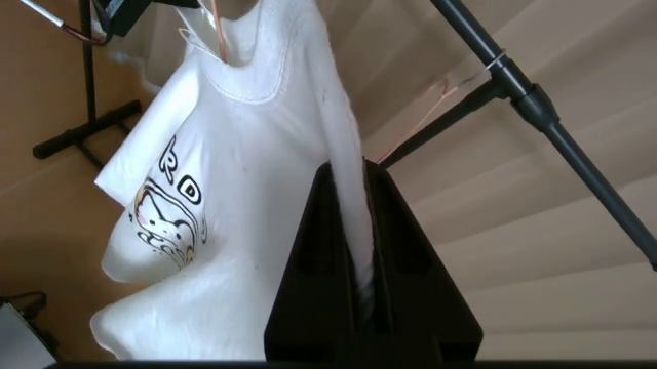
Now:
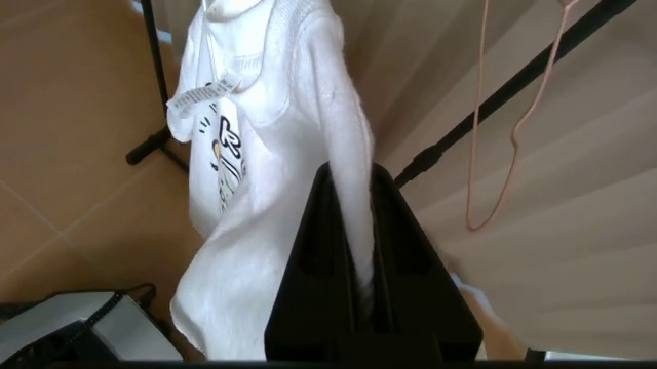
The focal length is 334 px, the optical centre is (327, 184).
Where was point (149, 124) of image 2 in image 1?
[68, 117]
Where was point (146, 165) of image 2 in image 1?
[56, 161]
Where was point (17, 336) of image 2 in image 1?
out of view
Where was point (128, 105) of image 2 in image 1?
[45, 93]
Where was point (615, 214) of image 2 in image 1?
[489, 257]
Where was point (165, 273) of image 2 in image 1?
[62, 280]
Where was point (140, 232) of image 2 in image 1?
[37, 233]
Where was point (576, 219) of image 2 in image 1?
[462, 258]
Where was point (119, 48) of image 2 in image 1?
[43, 31]
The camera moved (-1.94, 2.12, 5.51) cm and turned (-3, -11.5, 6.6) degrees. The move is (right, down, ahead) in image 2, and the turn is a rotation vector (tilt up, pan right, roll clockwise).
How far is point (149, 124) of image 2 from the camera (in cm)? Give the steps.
In image 1: (68, 117)
Lens distortion: small
Without the rotation = (68, 117) rotated by (3, 11.5, -6.6) degrees = (154, 131)
Shift in y = 131 - 124 = 7 px, too small to triangulate
Depth by eye: about 122.3 cm
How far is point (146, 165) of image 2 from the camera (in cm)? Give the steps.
In image 1: (56, 161)
Lens distortion: small
Without the rotation = (56, 161) rotated by (3, 11.5, -6.6) degrees = (151, 171)
Shift in y = 171 - 165 = 6 px, too small to triangulate
Depth by eye: about 116.9 cm
